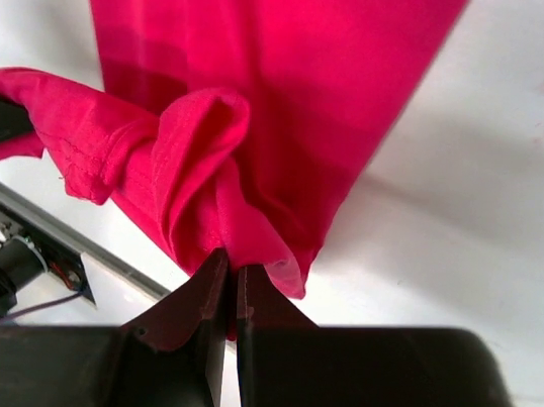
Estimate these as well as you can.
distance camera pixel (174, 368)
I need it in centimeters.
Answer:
4.8 centimeters
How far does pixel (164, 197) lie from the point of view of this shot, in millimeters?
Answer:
150 millimeters
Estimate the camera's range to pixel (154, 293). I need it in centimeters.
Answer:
43.8 centimeters
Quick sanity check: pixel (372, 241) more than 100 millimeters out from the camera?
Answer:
yep
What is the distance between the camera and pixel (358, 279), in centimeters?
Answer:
25.9 centimeters
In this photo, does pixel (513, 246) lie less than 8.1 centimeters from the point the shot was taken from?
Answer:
nope
